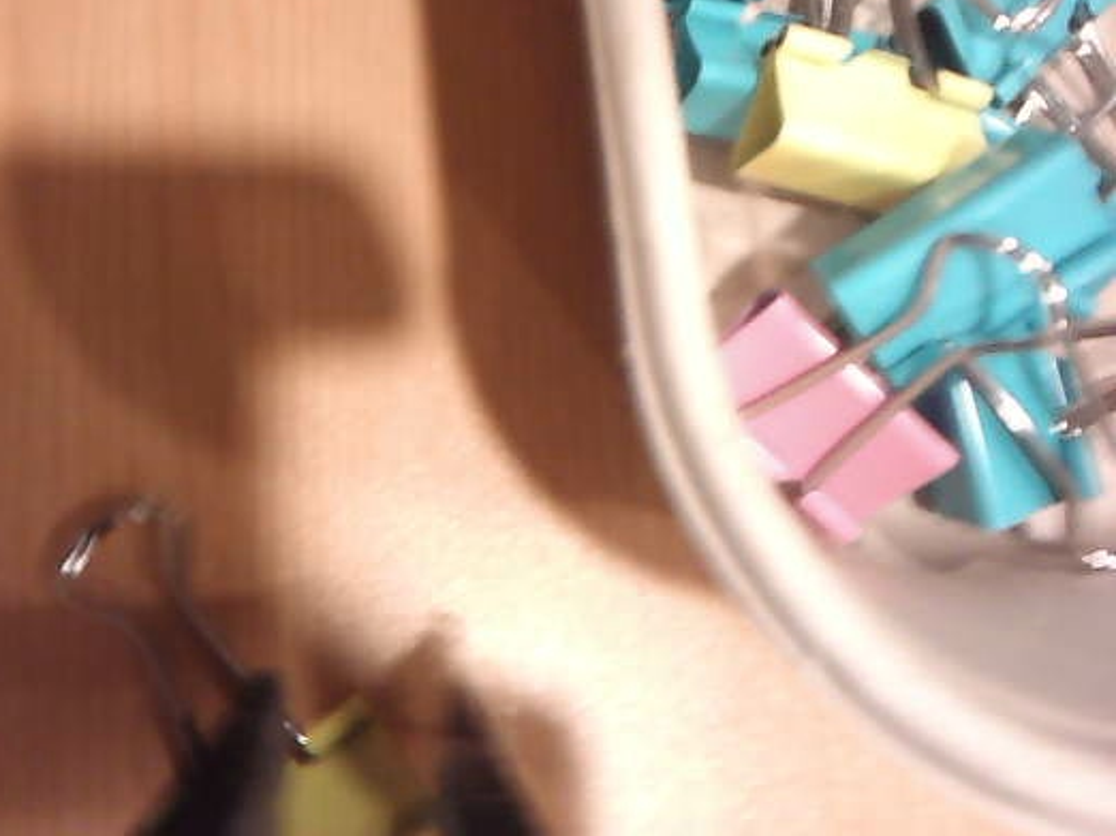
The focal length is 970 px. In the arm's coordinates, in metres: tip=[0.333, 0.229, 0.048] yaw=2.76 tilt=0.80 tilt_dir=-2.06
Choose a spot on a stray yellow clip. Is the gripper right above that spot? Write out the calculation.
Stray yellow clip: at (328, 790)
Spot straight below the gripper: (351, 680)
Error right in the picture ≈ -0.003 m
Error up in the picture ≈ -0.010 m
Picture right, in the arm's axes = (cos(yaw), sin(yaw)) = (cos(2.76), sin(2.76)) = (-0.928, 0.372)
Picture up, in the arm's axes = (-sin(yaw), cos(yaw)) = (-0.372, -0.928)
Move = error right × picture right + error up × picture up = -0.003 × (-0.928, 0.372) + (-0.010) × (-0.372, -0.928) = (0.007, 0.008) m
Target = tip + move = (0.333, 0.229) + (0.007, 0.008) = (0.340, 0.237) m
Distance to move = √(0.007² + 0.008²) = 0.011 m
Lined up (within 0.02 m)? 0.011 < 0.02, so yes
